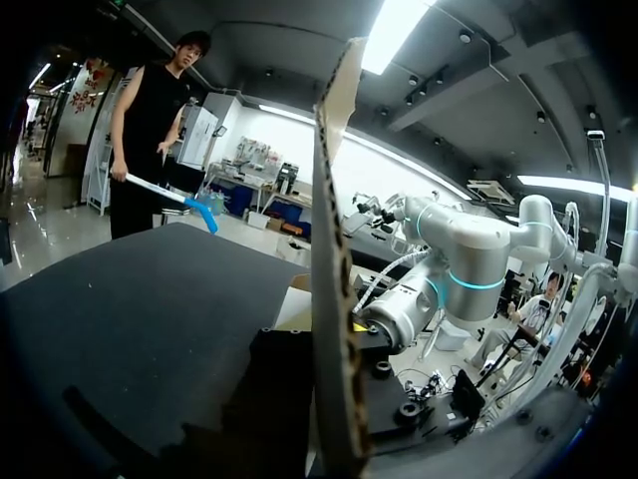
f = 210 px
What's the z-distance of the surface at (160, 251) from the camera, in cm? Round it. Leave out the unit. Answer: 41
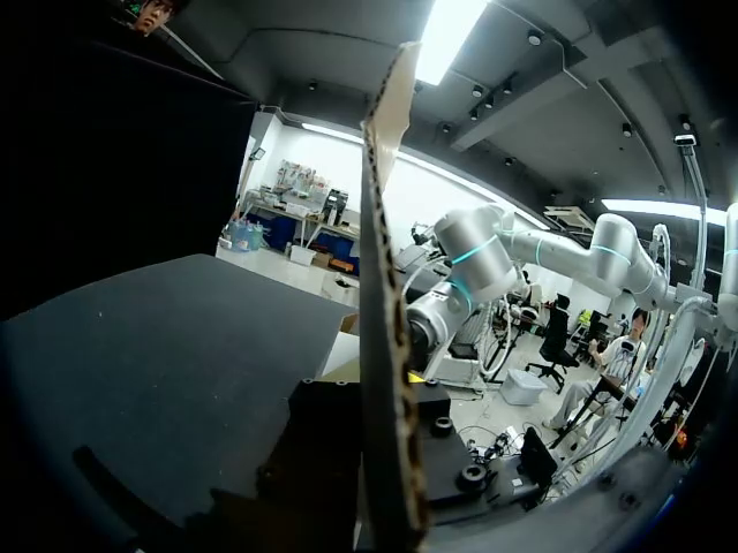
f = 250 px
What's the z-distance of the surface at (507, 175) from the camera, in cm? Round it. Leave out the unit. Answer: 427
